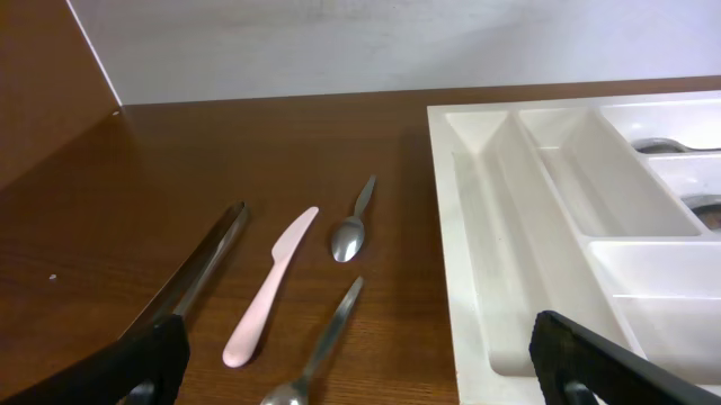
Operator: Depth to the point at (233, 168), please. In centimeters, please. Use a full sentence.
Robot: The point at (233, 168) lies at roughly 46.0 cm from the camera.
Operator: depth from camera for the point at (592, 155)
In centimeters, please. Use a full sentence.
Robot: The distance between the lens and the point at (592, 155) is 37.6 cm.
Operator: How far away from the viewer does the point at (38, 185) sit in centimeters? Use a full sentence.
Robot: Seen from the camera, the point at (38, 185) lies at a depth of 47.6 cm.
Operator: Determine whether the point at (293, 309) is positioned farther from the camera than the point at (427, 181). (Y/N)
Robot: N
Operator: what depth is the point at (368, 351) at
In centimeters, please. Use a full sentence.
Robot: The distance from the camera to the point at (368, 351) comes out to 25.2 cm.
Operator: Checking: how far is the point at (638, 217) from my camera right now in centimeters? Use a full sentence.
Robot: The point at (638, 217) has a depth from the camera of 30.0 cm.
